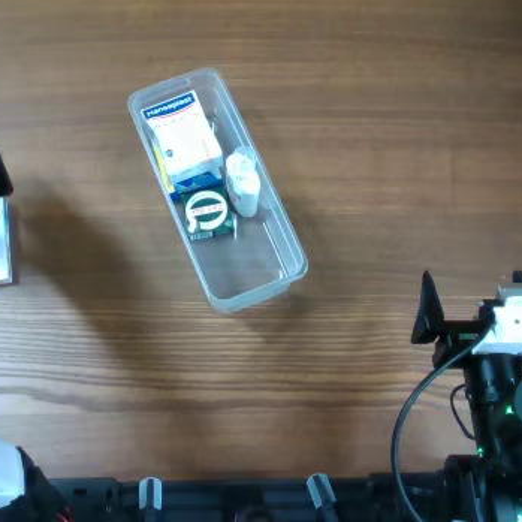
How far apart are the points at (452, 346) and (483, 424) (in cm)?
7.9
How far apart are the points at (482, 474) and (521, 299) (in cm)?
21.3
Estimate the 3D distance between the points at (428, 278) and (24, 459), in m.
0.467
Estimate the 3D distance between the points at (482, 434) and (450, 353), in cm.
8.6
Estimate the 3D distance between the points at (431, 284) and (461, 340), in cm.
7.4
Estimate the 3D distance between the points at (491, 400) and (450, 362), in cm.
6.8
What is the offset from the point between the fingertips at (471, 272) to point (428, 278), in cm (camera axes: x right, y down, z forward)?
-5.3, 0.6, -1.6
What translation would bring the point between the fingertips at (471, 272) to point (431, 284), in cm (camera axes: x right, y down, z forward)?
-5.2, 1.2, -2.4
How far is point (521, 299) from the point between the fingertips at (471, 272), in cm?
5.9
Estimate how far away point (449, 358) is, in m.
0.712
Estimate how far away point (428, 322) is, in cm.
69.1
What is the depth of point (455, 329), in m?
0.686
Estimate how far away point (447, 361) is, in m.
0.719
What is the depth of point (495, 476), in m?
0.637
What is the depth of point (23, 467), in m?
0.690
